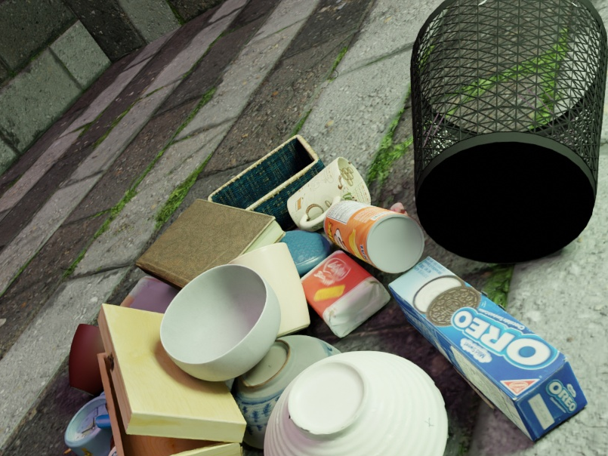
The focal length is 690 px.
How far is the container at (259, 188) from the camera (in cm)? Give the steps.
Opposite edges: (209, 200), (301, 135)
Real span ≈ 17.8 cm
Apparent span = sqrt((301 - 209)^2 + (200 - 135)^2) = 113 px
Depth = focal length * real span / apparent span = 690 * 17.8 / 113 = 108.7 cm
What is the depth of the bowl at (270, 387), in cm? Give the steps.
Opposite edges: (325, 341), (243, 442)
Real span ≈ 14.1 cm
Apparent span = sqrt((325 - 243)^2 + (442 - 341)^2) = 130 px
Depth = focal length * real span / apparent span = 690 * 14.1 / 130 = 74.8 cm
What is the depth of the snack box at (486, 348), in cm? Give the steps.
Opposite edges: (403, 273), (570, 416)
Real span ≈ 20.2 cm
Apparent span = sqrt((570 - 403)^2 + (416 - 273)^2) = 220 px
Depth = focal length * real span / apparent span = 690 * 20.2 / 220 = 63.4 cm
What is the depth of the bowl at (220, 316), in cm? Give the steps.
Opposite edges: (161, 322), (280, 322)
Real span ≈ 13.1 cm
Apparent span = 280 - 161 = 119 px
Depth = focal length * real span / apparent span = 690 * 13.1 / 119 = 76.0 cm
